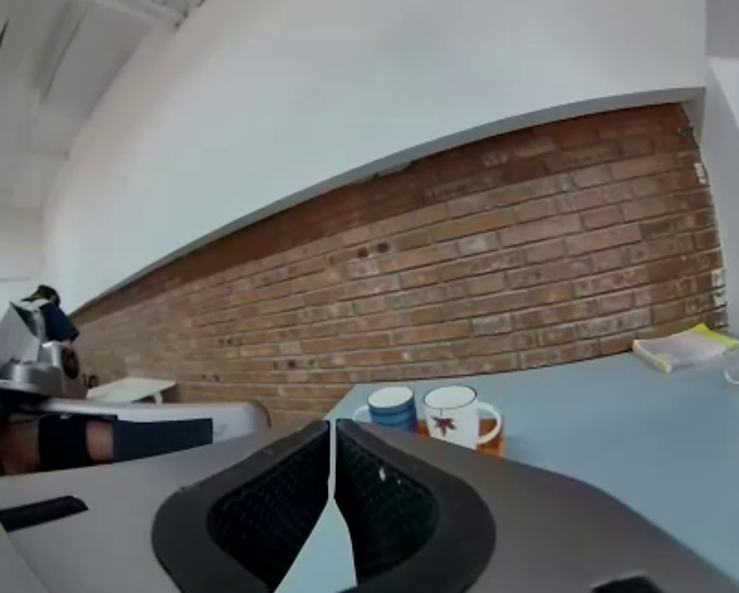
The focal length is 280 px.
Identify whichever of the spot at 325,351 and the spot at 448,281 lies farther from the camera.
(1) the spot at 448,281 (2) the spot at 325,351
(2) the spot at 325,351
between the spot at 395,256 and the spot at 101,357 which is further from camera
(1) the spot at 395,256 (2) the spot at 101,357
(2) the spot at 101,357
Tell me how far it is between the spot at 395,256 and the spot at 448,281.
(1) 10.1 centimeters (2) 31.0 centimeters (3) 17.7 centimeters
(3) 17.7 centimeters
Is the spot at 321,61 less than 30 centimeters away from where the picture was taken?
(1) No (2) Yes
(1) No
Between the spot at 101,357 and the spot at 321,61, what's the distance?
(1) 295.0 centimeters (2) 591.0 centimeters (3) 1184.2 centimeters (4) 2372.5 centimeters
(1) 295.0 centimeters
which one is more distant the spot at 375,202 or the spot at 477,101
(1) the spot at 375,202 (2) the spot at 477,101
(1) the spot at 375,202
